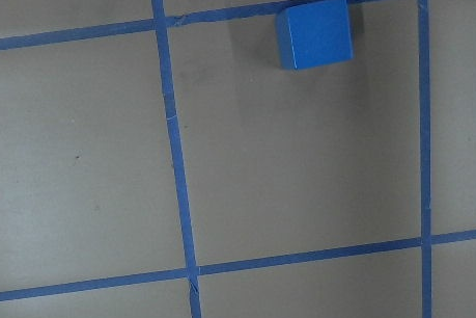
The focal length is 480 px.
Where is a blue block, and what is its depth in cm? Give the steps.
Location: (313, 29)
Edges: (309, 3), (318, 64)
Size in pixels = sqrt((318 - 309)**2 + (64 - 3)**2) = 62 px
Actual size ~ 4.9 cm
Depth = focal length * actual size / size in pixels = 480 * 4.9 / 62 = 37.9 cm
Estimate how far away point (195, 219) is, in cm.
47.2
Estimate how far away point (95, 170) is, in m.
0.457
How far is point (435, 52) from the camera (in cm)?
44.4
